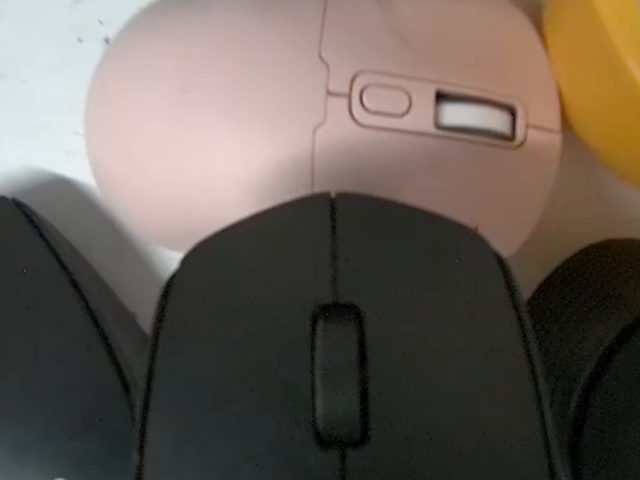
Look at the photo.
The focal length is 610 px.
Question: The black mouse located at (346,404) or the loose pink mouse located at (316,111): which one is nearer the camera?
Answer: black mouse

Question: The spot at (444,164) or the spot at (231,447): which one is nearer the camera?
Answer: spot at (231,447)

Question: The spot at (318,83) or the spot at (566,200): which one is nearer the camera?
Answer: spot at (318,83)

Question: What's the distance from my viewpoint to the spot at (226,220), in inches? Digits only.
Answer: 4.9

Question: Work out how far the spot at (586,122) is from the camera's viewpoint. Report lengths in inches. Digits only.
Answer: 4.9

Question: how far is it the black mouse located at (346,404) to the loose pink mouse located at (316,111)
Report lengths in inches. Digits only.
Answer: 2.3

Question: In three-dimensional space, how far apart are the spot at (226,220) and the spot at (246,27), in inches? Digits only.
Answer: 1.4

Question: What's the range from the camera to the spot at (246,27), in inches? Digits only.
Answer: 4.8

